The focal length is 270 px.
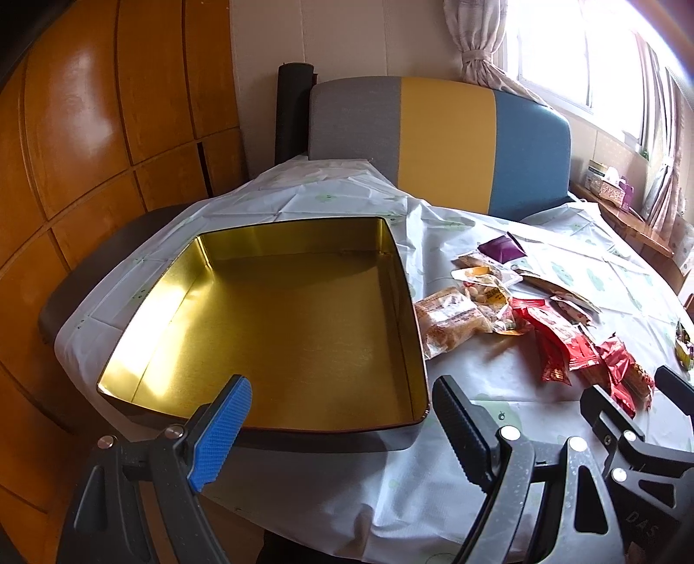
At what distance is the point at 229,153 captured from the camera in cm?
116.7

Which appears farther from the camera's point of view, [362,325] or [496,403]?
[362,325]

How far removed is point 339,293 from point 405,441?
188 millimetres

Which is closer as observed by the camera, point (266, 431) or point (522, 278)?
point (266, 431)

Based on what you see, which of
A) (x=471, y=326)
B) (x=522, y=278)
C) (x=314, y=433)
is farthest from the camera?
(x=522, y=278)

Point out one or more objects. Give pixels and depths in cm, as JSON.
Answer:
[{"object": "tin", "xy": [282, 325], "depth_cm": 27.4}]

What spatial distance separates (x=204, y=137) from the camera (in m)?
0.954

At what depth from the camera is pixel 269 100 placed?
1.086 meters

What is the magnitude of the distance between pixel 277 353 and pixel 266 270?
144 millimetres

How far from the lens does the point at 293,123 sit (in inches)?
38.67

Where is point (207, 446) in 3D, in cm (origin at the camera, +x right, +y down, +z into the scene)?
(-4.1, 4.4, 6.6)

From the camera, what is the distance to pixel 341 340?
10.06 inches

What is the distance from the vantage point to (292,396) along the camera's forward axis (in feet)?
0.699

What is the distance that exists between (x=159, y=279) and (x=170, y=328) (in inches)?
2.43

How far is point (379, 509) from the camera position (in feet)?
0.462

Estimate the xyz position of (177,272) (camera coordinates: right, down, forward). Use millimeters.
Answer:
(-217, -40, 304)

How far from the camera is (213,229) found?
477 millimetres

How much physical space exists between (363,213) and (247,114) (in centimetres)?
125.3
